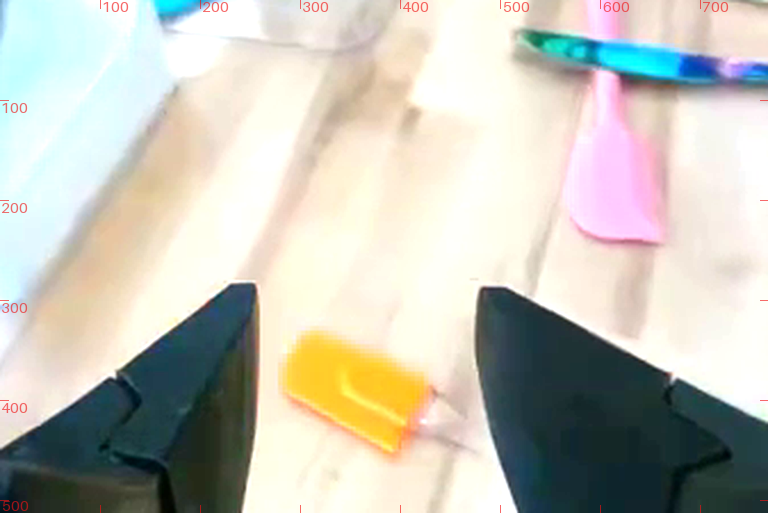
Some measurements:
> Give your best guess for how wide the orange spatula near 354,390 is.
Roughly 3 centimeters.
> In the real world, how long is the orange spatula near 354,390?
Roughly 8 centimeters.
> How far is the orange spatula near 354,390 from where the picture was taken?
Roughly 30 centimeters.
